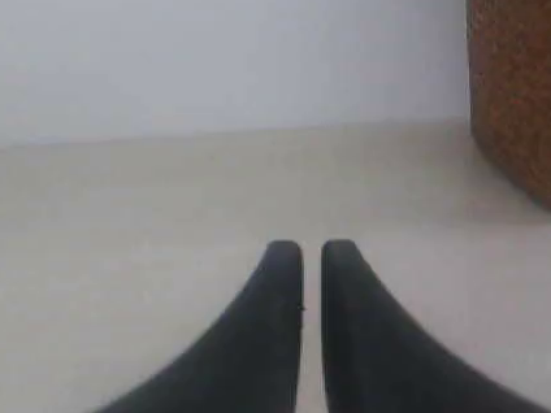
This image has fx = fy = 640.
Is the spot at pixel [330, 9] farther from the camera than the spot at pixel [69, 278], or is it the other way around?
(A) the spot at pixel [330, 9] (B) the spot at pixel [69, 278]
A

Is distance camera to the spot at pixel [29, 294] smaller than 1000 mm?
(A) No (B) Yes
B

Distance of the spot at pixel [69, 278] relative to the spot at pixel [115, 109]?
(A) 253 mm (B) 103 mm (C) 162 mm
A

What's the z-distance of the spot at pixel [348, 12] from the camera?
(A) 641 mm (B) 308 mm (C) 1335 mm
A

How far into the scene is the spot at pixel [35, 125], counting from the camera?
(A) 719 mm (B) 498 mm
A

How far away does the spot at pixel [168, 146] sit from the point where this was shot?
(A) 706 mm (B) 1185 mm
A

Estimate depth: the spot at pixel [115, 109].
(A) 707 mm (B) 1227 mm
A

